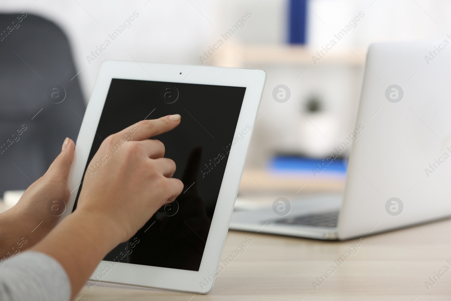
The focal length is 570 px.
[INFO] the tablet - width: 17.4cm
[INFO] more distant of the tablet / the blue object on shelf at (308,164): the blue object on shelf
